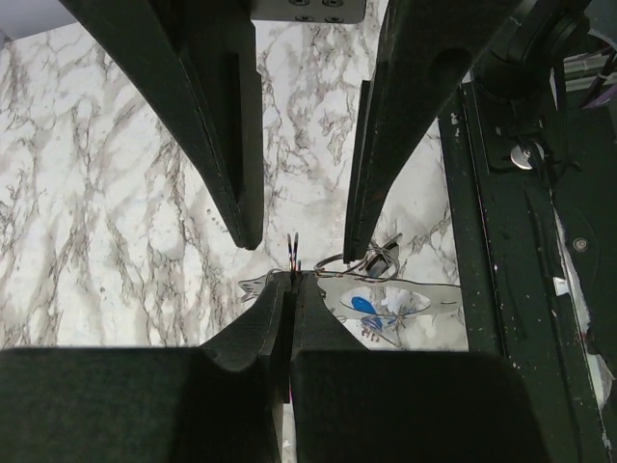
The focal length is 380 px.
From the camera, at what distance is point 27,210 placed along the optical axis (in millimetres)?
537

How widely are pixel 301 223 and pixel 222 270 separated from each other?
0.344 ft

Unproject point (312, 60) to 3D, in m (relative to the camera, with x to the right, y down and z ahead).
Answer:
(0.001, -0.223, 0.477)

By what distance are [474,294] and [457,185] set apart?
4.43 inches

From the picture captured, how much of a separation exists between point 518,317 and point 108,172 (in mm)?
524

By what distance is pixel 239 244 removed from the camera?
0.134 meters

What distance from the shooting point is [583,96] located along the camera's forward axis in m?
0.374

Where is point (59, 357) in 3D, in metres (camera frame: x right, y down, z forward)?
(-0.023, 0.011, 0.033)

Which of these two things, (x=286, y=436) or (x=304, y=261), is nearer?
(x=286, y=436)

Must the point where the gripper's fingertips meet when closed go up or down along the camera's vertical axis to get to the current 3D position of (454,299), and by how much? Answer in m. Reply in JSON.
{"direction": "down", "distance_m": 0.041}

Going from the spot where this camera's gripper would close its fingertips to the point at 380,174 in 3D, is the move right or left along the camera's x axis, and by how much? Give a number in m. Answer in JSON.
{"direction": "right", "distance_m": 0.025}

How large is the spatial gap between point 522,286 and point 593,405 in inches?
4.20

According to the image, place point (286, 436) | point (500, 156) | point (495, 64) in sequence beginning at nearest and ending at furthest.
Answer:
point (286, 436) → point (495, 64) → point (500, 156)

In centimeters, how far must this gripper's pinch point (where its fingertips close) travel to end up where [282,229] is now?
27.6

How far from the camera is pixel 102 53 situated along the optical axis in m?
0.588

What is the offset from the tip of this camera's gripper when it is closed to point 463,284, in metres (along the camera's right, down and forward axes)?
(0.152, 0.027, 0.212)

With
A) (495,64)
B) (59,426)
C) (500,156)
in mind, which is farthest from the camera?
(500,156)

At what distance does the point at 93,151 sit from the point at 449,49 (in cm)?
58.2

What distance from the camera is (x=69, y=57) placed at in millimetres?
606

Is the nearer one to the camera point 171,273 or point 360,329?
point 360,329

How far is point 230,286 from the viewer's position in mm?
420

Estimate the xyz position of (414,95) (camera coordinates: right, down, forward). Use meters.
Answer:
(0.021, -0.029, 0.077)

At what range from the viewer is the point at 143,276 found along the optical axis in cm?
45.5

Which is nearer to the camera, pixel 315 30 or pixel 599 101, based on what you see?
pixel 599 101

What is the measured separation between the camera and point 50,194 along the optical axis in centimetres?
53.4

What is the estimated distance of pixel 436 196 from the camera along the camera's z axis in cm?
38.8

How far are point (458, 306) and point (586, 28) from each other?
242 millimetres
